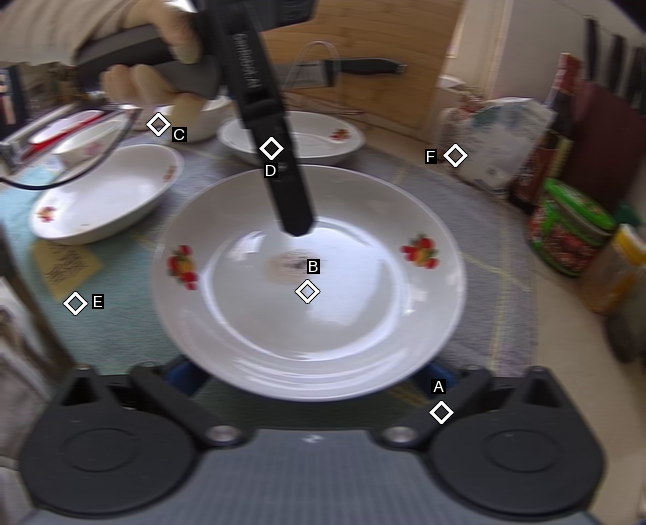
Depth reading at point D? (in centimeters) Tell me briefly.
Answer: Estimated at 12.5 centimeters.
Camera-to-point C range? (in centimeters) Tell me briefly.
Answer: Around 42.4 centimeters.
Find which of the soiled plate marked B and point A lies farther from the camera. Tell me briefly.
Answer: The soiled plate marked B, I'd say.
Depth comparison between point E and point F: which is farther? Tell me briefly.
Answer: The more distant is point F.
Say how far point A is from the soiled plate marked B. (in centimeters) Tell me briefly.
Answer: 11.1 centimeters or so.
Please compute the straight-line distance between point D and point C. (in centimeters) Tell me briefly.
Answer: About 44.4 centimeters.
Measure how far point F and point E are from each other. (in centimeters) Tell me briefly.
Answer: The distance is about 47.1 centimeters.
